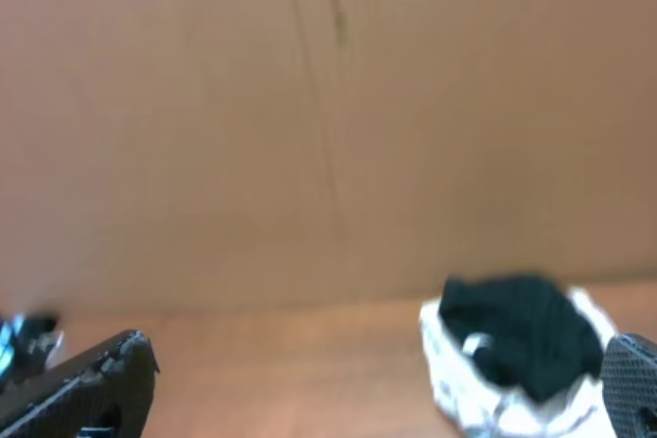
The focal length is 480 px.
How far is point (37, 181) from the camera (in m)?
0.76
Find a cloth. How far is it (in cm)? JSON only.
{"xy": [502, 420], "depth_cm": 61.3}
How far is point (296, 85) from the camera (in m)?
0.65
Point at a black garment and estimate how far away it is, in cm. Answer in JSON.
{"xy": [540, 352], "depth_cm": 63.2}
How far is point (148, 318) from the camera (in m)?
0.97
